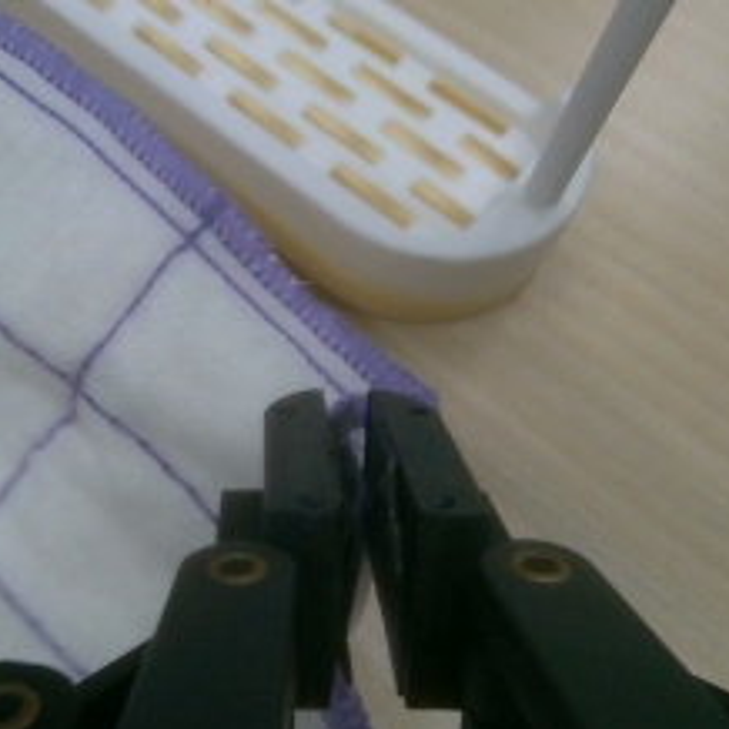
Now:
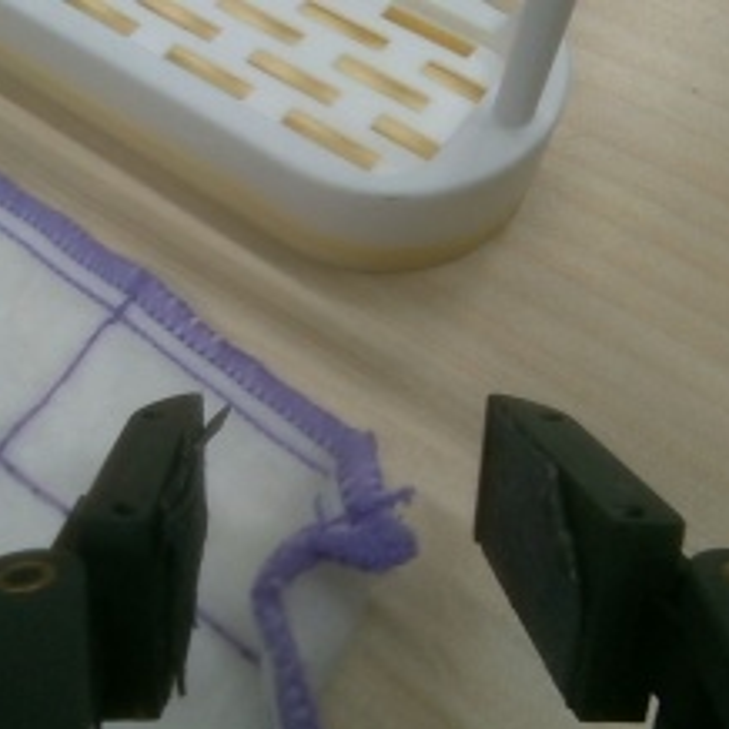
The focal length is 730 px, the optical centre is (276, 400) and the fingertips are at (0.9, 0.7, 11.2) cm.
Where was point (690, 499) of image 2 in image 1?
[662, 555]
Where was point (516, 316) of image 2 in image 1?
[523, 374]
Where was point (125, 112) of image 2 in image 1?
[184, 144]
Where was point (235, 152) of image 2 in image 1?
[285, 196]
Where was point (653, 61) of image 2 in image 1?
[663, 157]
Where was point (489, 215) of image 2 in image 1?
[509, 283]
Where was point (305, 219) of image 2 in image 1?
[342, 265]
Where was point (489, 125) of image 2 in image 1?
[520, 203]
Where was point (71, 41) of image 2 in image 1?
[143, 76]
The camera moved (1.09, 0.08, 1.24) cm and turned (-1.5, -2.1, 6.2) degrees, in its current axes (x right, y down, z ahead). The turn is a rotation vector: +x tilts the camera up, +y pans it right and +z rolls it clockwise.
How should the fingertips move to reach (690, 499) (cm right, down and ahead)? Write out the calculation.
Match in image 1: (662, 555)
Lens distortion: small
With the camera's turn undone = (662, 555) rotated by (1.5, 2.1, -6.2) degrees = (709, 494)
Shift in x = 709 - 690 = 19 px
Pixels from centre = 709 - 276 = 433 px
Depth = (focal length * move right - pixels from centre * move ahead) / shift = (730 * 1.09 - 433 * 1.24) / 19 = (795.7 - 536.92) / 19 = 258.78 / 19 = 13.6 cm
Right of the camera = (x - centre x) * depth / focal length = (690 - 276) * 13.6 / 730 = 7.7 cm
Down from the camera = (y - centre y) * depth / focal length = (499 - 400) * 13.6 / 730 = 1.8 cm
From the fingertips = (right, down, depth) - fingertips = (7.7, 1.8, 13.6) - (0.9, 0.7, 11.2) = (6.8, 1.1, 2.4) cm
Between the fingers? no
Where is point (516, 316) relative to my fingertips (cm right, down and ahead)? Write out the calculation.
Match in image 1: (523, 374)
Lens distortion: small
With the camera's turn undone = (523, 374) rotated by (1.5, 2.1, -6.2) degrees = (548, 326)
Shift in x = 548 - 516 = 32 px
Pixels from centre = 548 - 276 = 272 px
Depth = (focal length * move right - pixels from centre * move ahead) / shift = (730 * 1.09 - 272 * 1.24) / 32 = (795.7 - 337.28) / 32 = 458.42 / 32 = 14.3 cm
Right of the camera = (x - centre x) * depth / focal length = (516 - 276) * 14.3 / 730 = 4.7 cm
Down from the camera = (y - centre y) * depth / focal length = (316 - 400) * 14.3 / 730 = -1.6 cm
From the fingertips = (right, down, depth) - fingertips = (4.7, -1.6, 14.3) - (0.9, 0.7, 11.2) = (3.8, -2.3, 3.1) cm
Between the fingers? no
